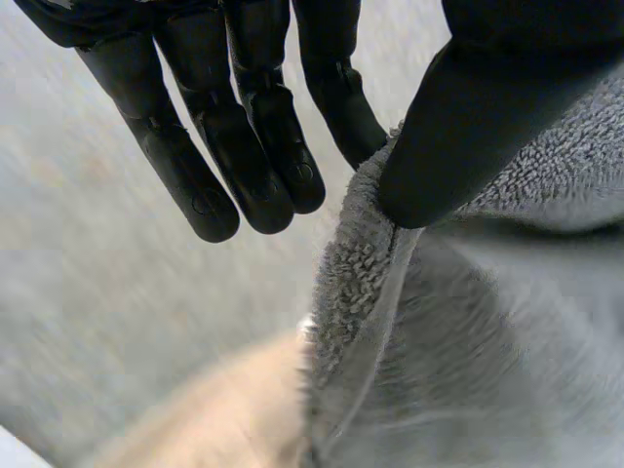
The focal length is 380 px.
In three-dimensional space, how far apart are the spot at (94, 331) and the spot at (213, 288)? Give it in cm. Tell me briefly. Looks like 18.6 centimeters.
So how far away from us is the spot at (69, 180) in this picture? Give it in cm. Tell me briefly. 54.7 centimeters, roughly.
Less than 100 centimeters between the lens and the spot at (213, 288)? yes
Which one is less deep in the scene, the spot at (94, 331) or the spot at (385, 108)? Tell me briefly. The spot at (94, 331) is nearer.
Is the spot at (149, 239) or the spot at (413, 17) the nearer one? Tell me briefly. That would be the spot at (149, 239).
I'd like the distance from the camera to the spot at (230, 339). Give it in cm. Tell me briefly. I'd say 65.2 centimeters.
